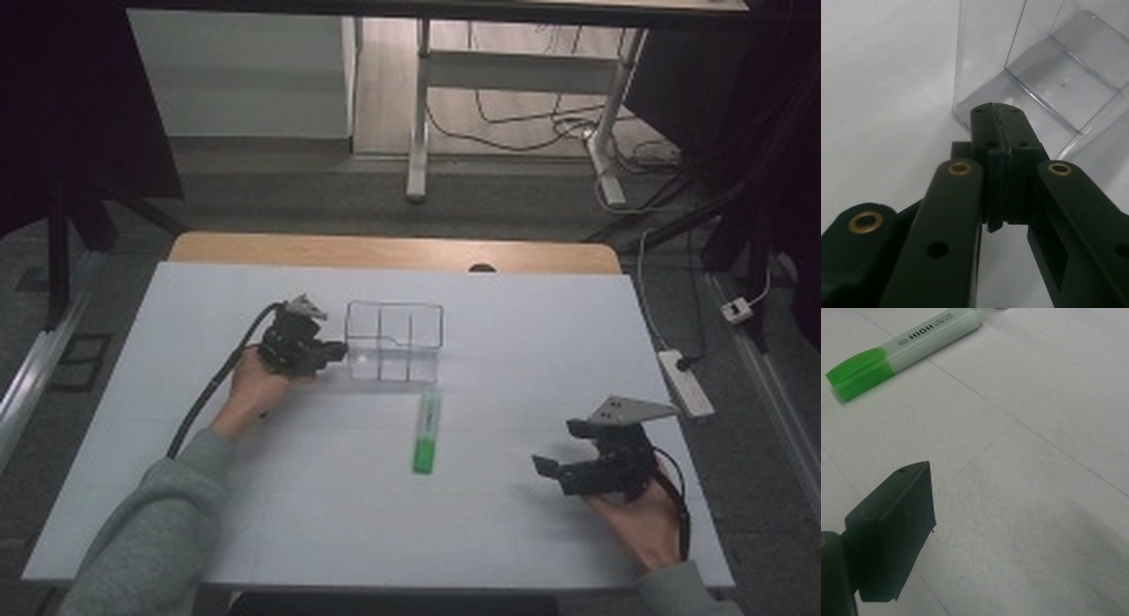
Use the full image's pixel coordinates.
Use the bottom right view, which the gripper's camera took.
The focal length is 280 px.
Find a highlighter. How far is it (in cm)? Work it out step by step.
Location: (901, 350)
Edges: (898, 336), (914, 364)
Apparent span = √((914 − 898)² + (364 − 336)²) = 32 px
Actual span ≈ 2.3 cm
Distance = focal length × actual span ÷ apparent span = 280 × 2.3 ÷ 32 = 20.1 cm
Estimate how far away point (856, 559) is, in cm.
6.5
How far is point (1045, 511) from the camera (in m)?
0.134
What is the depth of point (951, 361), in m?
0.200
